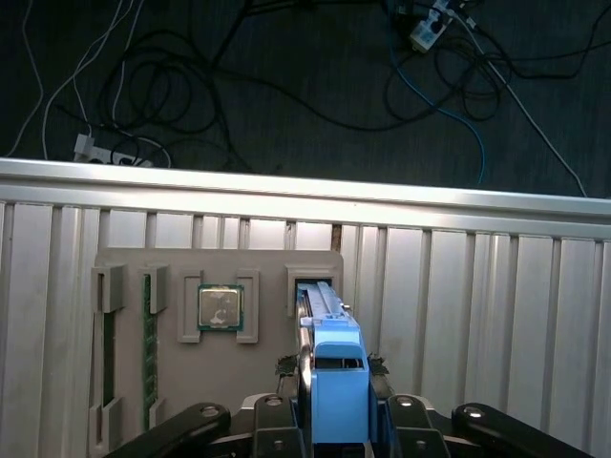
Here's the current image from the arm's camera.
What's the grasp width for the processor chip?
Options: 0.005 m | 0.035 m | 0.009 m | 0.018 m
0.035 m
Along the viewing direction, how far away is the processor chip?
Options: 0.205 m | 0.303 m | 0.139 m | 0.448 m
0.303 m
